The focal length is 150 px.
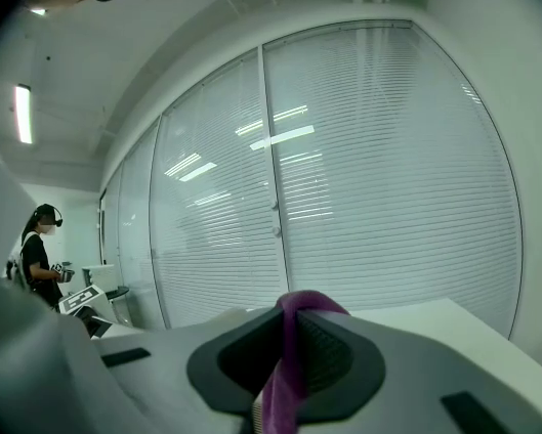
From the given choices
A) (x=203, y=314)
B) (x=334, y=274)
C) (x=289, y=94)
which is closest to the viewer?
(x=334, y=274)

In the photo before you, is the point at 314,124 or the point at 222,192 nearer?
the point at 314,124

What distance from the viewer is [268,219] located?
0.635 m

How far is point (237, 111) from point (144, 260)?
131.3cm

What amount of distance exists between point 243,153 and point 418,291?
36.87 inches

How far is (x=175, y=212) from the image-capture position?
92.7cm

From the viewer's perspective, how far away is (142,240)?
1114mm

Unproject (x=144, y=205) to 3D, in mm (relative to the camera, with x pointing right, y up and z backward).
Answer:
(-1062, 111, -1128)

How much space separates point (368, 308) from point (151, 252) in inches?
55.97

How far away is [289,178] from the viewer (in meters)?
0.616

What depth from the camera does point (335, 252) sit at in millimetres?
520

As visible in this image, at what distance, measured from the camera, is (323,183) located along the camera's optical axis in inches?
21.90

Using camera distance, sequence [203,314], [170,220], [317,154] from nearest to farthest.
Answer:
[317,154], [203,314], [170,220]

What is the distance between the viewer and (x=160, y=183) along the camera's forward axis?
41.62 inches

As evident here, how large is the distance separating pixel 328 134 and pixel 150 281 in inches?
61.59

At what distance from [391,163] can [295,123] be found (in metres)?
0.428

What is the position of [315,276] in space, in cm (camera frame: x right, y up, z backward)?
(16.6, -22.8, -54.5)

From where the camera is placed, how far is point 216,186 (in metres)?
0.778

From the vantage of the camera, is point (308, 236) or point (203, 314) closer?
point (308, 236)

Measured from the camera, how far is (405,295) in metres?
0.390

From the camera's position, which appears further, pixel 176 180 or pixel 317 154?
pixel 176 180

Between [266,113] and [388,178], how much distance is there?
612mm

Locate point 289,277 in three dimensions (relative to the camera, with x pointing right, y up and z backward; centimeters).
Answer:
(7.1, -24.4, -58.6)
